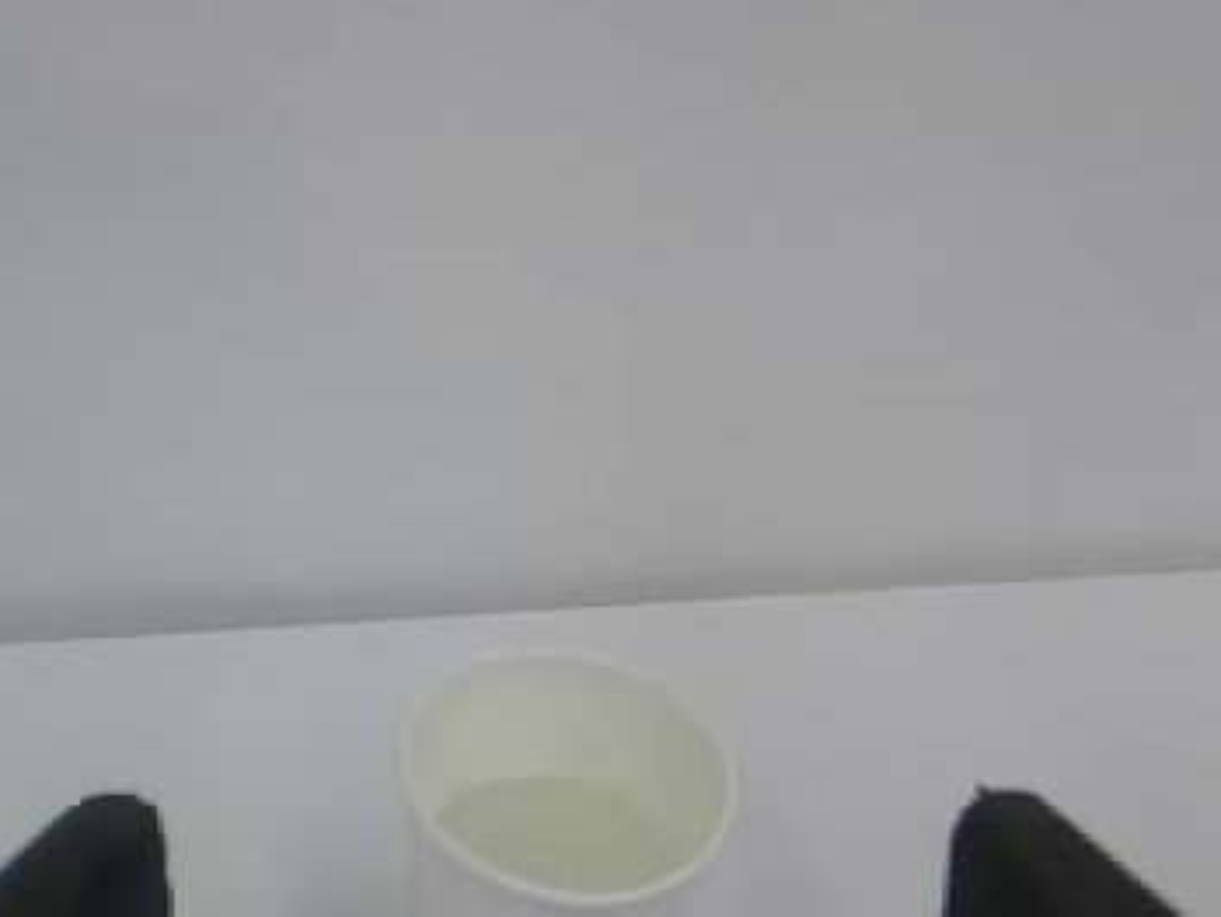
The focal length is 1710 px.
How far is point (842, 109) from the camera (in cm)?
59.3
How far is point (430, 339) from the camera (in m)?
0.61
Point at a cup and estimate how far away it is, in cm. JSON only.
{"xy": [570, 789], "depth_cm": 46.2}
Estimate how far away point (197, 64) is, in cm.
53.8
